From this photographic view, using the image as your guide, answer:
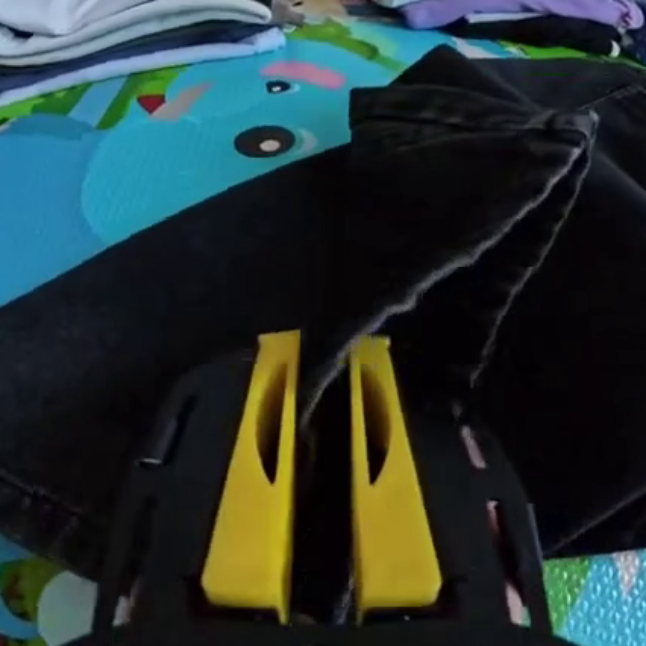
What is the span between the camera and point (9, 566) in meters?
0.155

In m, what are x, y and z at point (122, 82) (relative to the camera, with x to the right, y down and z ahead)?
(-0.238, -0.284, 0.429)

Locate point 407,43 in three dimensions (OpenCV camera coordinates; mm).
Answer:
(109, -367, 487)

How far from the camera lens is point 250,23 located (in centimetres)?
41.5

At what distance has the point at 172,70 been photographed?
43.9cm

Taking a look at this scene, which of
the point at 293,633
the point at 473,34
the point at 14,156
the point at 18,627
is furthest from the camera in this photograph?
the point at 473,34

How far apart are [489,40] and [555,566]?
652mm

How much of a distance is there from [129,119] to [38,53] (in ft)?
0.590

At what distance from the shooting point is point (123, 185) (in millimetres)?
310

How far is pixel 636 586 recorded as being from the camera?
149mm

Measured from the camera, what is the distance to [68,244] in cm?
27.2

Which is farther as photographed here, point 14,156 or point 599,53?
point 599,53

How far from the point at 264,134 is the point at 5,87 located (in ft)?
1.251

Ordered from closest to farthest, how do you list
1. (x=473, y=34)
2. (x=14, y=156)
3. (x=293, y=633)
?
1. (x=293, y=633)
2. (x=14, y=156)
3. (x=473, y=34)

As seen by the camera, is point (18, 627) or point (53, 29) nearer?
point (18, 627)

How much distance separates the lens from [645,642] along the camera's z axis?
13.1cm

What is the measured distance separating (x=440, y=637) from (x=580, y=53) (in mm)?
771

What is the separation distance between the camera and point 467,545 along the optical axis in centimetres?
6.6

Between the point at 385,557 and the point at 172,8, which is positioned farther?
the point at 172,8

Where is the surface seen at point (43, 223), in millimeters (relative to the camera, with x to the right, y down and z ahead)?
(-216, -77, 285)

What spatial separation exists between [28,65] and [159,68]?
17.0 centimetres

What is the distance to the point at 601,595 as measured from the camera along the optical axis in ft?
0.487

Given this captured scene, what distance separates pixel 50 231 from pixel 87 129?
6.09 inches
